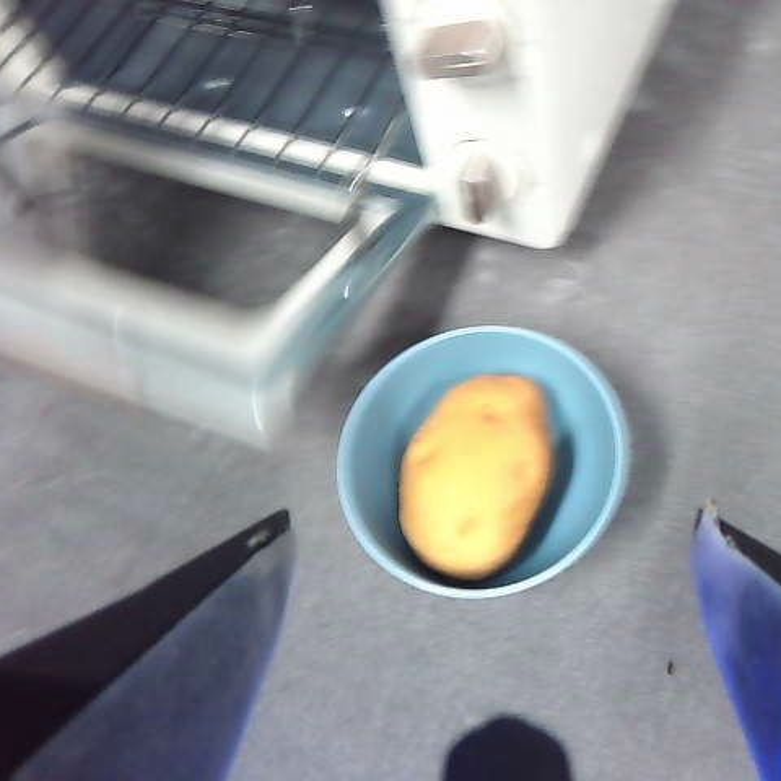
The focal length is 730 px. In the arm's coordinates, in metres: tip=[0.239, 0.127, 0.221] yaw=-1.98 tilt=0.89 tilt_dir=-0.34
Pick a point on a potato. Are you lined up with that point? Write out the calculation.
Potato: pixel (479, 456)
Spot straight below the gripper: (529, 690)
Gap right in the picture: about -0.018 m
Gap up in the picture: about 0.082 m
Picture right, in the arm's axes = (cos(yaw), sin(yaw)) = (cos(-1.98), sin(-1.98)) = (-0.398, -0.917)
Picture up, in the arm's axes = (-sin(yaw), cos(yaw)) = (0.917, -0.398)
Move = gap right * picture right + gap up * picture up = -0.018 * (-0.398, -0.917) + 0.082 * (0.917, -0.398) = (0.082, -0.016) m
New position = tip + move = (0.239, 0.127) + (0.082, -0.016) = (0.321, 0.111) m
Length of the move = sqrt(0.082^2 + (-0.016)^2) = 0.084 m
Lined up (within 0.02 m)? 0.084 >= 0.02, so no
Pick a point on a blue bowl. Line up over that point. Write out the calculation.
Blue bowl: pixel (401, 397)
Spot straight below the gripper: (529, 690)
Gap right in the picture: about -0.057 m
Gap up in the picture: about 0.121 m
Picture right, in the arm's axes = (cos(yaw), sin(yaw)) = (cos(-1.98), sin(-1.98)) = (-0.398, -0.917)
Picture up, in the arm's axes = (-sin(yaw), cos(yaw)) = (0.917, -0.398)
Move = gap right * picture right + gap up * picture up = -0.057 * (-0.398, -0.917) + 0.121 * (0.917, -0.398) = (0.134, 0.004) m
New position = tip + move = (0.239, 0.127) + (0.134, 0.004) = (0.373, 0.131) m
Length of the move = sqrt(0.134^2 + 0.004^2) = 0.134 m
Lined up before the move (within 0.02 m)? 0.134 >= 0.02, so no
